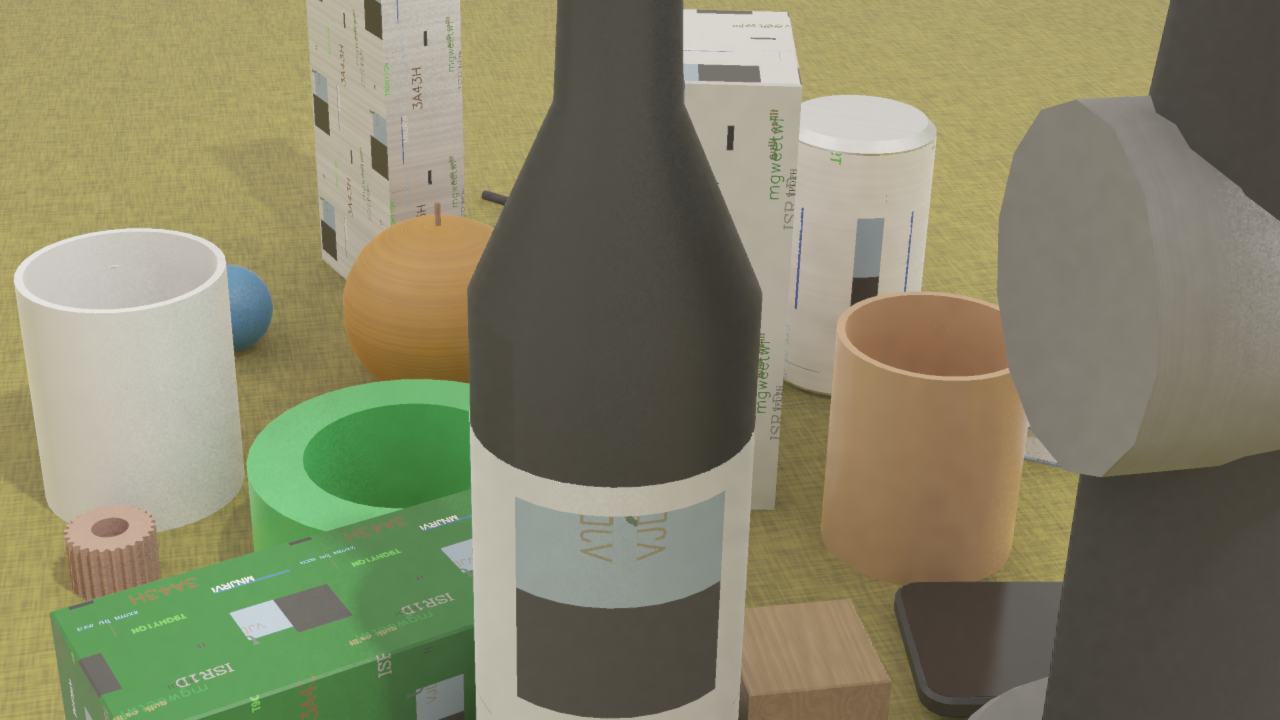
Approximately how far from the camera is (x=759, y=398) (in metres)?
0.706

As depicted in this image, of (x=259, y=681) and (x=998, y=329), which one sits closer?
(x=259, y=681)

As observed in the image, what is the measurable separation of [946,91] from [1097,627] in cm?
75.4

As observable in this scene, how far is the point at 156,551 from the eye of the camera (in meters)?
0.670

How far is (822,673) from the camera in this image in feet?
1.842

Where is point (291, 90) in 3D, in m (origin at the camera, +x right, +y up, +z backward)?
(-0.222, 0.172, -1.166)

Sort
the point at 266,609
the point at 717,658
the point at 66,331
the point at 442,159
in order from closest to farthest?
the point at 717,658
the point at 266,609
the point at 66,331
the point at 442,159

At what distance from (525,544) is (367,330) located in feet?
1.041

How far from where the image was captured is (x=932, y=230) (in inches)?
38.86

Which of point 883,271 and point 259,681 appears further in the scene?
point 883,271

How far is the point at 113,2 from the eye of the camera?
1329 mm

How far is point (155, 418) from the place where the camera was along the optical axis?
68.5 centimetres

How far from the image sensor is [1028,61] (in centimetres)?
125.4

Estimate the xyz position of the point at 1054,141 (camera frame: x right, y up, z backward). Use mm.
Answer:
(102, 54, -450)

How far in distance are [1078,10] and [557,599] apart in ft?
3.325

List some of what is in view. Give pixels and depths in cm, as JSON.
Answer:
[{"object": "gear", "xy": [111, 550], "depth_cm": 65.3}, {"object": "mug", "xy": [132, 374], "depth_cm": 67.4}]

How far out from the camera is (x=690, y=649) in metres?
0.484

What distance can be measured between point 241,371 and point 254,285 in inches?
1.54
